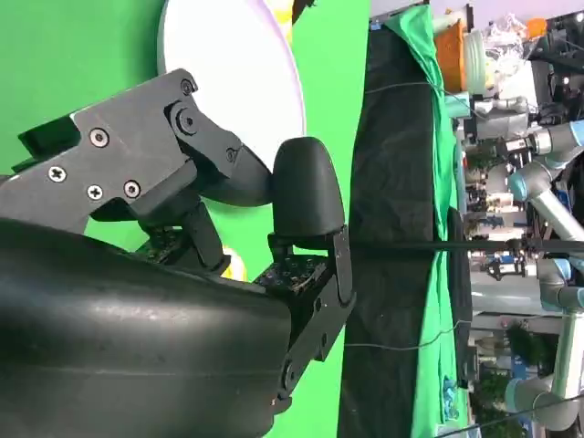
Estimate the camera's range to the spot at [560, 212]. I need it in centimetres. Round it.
~103 centimetres.
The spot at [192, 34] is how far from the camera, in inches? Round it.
~11 inches.
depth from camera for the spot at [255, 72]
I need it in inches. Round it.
~14 inches.
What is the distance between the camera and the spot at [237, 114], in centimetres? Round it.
~34 centimetres.
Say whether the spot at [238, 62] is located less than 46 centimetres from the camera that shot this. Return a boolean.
True
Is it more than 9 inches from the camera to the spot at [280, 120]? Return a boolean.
True
